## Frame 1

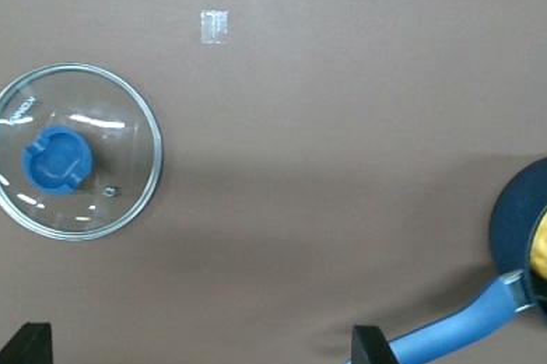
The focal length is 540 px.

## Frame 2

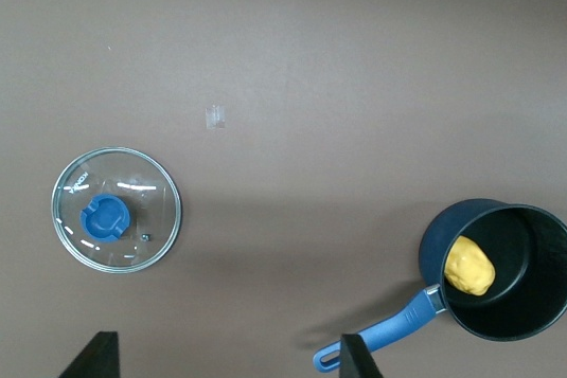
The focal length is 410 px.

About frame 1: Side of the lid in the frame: left.
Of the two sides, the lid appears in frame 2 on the left.
